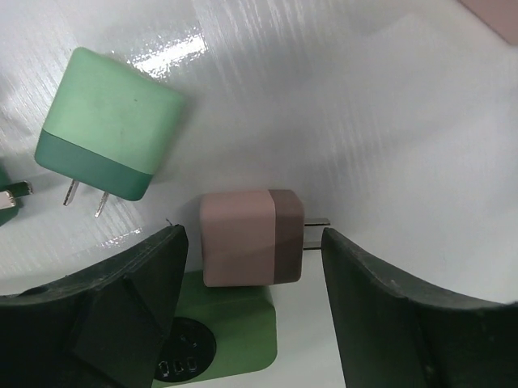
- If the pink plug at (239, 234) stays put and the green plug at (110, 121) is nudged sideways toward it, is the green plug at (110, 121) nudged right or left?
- right
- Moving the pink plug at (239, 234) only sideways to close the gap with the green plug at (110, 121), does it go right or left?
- left
